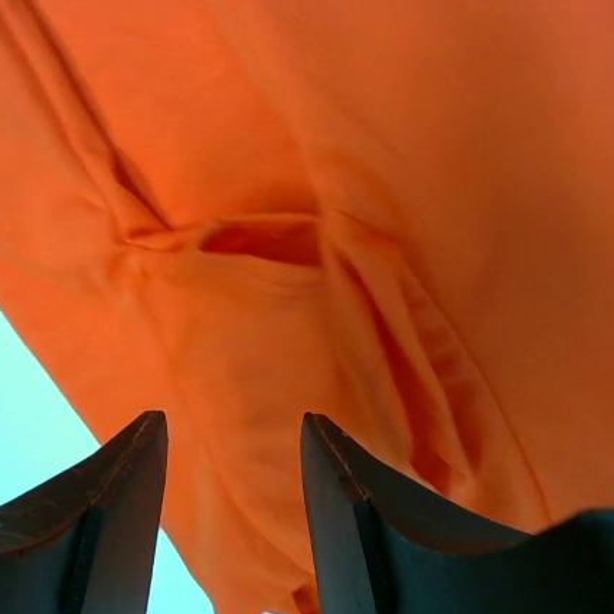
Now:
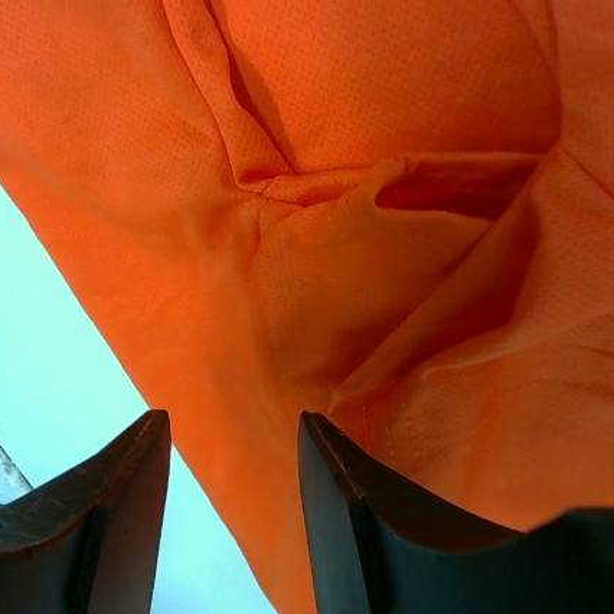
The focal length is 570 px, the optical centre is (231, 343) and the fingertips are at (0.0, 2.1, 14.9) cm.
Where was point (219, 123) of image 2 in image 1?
[108, 199]
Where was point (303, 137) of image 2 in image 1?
[171, 206]
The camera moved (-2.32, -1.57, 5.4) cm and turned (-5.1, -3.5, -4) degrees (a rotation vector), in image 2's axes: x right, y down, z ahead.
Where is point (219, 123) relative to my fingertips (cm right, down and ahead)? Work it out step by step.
In image 1: (108, 199)
Lens distortion: small
With the camera's turn undone = (108, 199) rotated by (5.1, 3.5, 4) degrees = (153, 138)
Shift in x = 153 - 219 = -66 px
Pixels from centre = 153 - 231 = -78 px
Depth = (focal length × move right - pixels from centre × move ahead) / shift = (570 × (-2.32) - (-78) × 5.4) / (-66) = (-1322.4 - (-421.2)) / (-66) = -901.2 / (-66) = 13.7 cm
Right of the camera = (x - centre x) × depth / focal length = (219 - 231) × 13.7 / 570 = -0.3 cm
Down from the camera = (y - centre y) × depth / focal length = (123 - 343) × 13.7 / 570 = -5.3 cm
Offset = (right, down, depth) - fingertips = (-0.3, -5.3, 13.7) - (0.0, 2.1, 14.9) = (-0.3, -7.4, -1.2) cm
If I closed now, would that point be between the fingertips? no
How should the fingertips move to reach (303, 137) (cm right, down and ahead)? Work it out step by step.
In image 1: (171, 206)
Lens distortion: small
With the camera's turn undone = (171, 206) rotated by (5.1, 3.5, 4) degrees = (217, 149)
Shift in x = 217 - 303 = -86 px
Pixels from centre = 217 - 231 = -14 px
Depth = (focal length × move right - pixels from centre × move ahead) / shift = (570 × (-2.32) - (-14) × 5.4) / (-86) = (-1322.4 - (-75.6)) / (-86) = -1246.8 / (-86) = 14.5 cm
Right of the camera = (x - centre x) × depth / focal length = (303 - 231) × 14.5 / 570 = 1.8 cm
Down from the camera = (y - centre y) × depth / focal length = (137 - 343) × 14.5 / 570 = -5.2 cm
Offset = (right, down, depth) - fingertips = (1.8, -5.2, 14.5) - (0.0, 2.1, 14.9) = (1.8, -7.3, -0.4) cm
If I closed now, would that point be between the fingertips? no
